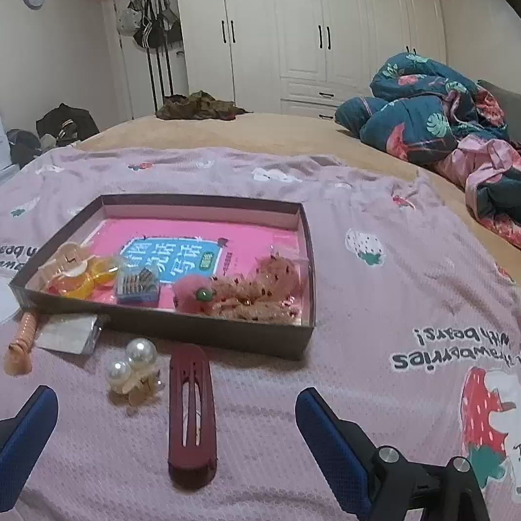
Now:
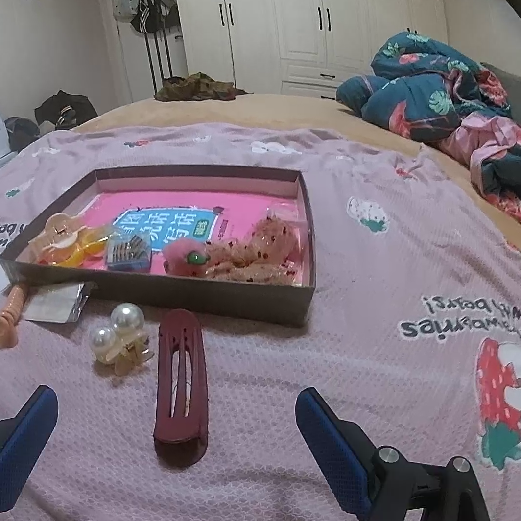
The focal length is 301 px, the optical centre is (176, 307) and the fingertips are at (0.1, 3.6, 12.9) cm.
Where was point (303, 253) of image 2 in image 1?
[303, 288]
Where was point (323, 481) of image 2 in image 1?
[319, 496]
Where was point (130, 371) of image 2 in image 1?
[144, 402]
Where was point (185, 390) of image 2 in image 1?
[195, 420]
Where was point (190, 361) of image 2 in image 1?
[199, 393]
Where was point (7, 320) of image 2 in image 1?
[21, 348]
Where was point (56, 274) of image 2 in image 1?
[67, 304]
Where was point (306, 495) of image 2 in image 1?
[304, 513]
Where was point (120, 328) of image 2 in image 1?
[135, 363]
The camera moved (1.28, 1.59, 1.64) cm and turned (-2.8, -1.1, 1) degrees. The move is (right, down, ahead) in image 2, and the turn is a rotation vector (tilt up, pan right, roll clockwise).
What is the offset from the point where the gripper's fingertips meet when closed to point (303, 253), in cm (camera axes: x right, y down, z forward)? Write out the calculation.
Same point in image 1: (303, 288)
Lens distortion: too large to triangulate
Depth: about 25.3 cm
Right of the camera: about 11.5 cm
Down from the camera: about -4.9 cm
Offset = (right, down, depth) - fingertips = (11.5, -4.9, 25.3) - (0.1, 3.6, 12.9) = (11.4, -8.5, 12.4) cm
Is that point where the fingertips would close? no
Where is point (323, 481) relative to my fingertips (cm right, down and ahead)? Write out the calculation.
Same point in image 1: (319, 496)
Lens distortion: too large to triangulate
Depth: about 13.0 cm
Right of the camera: about 8.0 cm
Down from the camera: about 9.5 cm
Offset = (right, down, depth) - fingertips = (8.0, 9.5, 13.0) - (0.1, 3.6, 12.9) = (7.9, 5.9, 0.1) cm
Is that point where the fingertips would close? no
